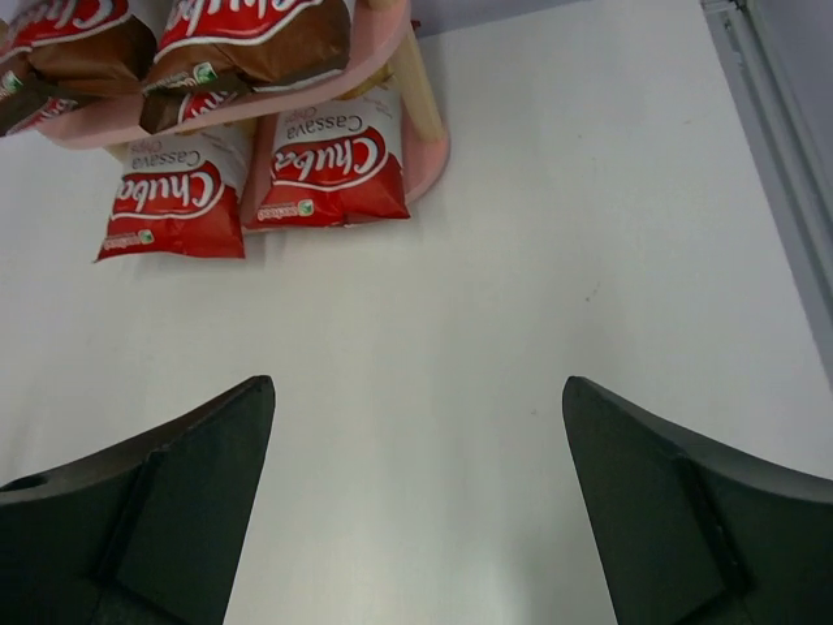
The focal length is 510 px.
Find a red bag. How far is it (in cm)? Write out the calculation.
Pixel: (177, 195)
Edges: (117, 193), (241, 191)
Span in pixels = sqrt((241 - 117)^2 + (193 - 191)^2) = 124 px
True span: about 13.8 cm
Distance = focal length * true span / span in pixels = 510 * 13.8 / 124 = 56.8 cm
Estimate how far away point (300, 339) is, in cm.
54.8
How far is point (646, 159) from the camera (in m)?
0.53
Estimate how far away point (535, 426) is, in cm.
45.4
